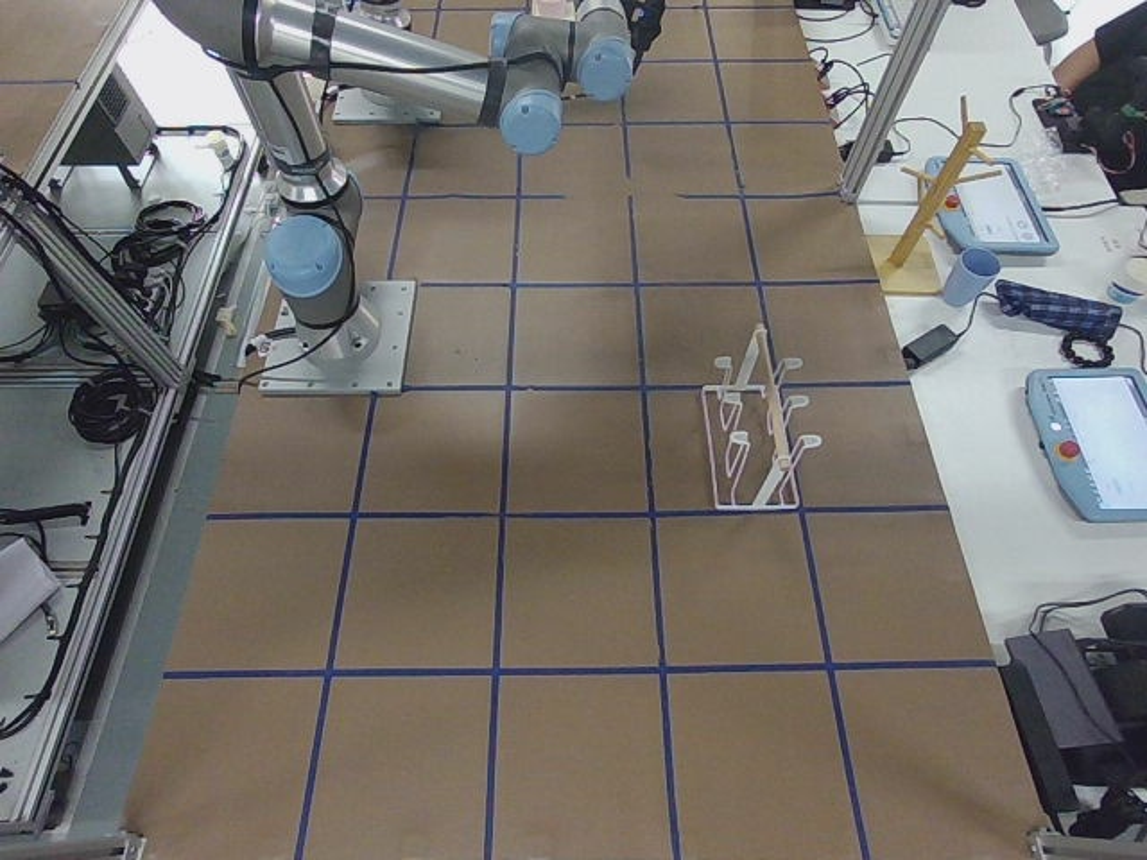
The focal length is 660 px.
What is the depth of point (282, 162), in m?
1.016
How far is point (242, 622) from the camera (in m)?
0.979
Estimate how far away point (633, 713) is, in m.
0.915
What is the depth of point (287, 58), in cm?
74.3
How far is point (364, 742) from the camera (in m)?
0.903
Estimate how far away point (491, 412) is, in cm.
115.1
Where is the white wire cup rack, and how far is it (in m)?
(753, 454), 1.111 m
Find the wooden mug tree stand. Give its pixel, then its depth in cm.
(909, 267), 139.4 cm
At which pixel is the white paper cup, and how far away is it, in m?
(1124, 294), 1.333 m
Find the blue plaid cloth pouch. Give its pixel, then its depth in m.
(1043, 309), 1.308 m
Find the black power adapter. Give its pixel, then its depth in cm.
(943, 337), 129.8 cm
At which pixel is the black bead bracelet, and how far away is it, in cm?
(1076, 348), 130.4 cm
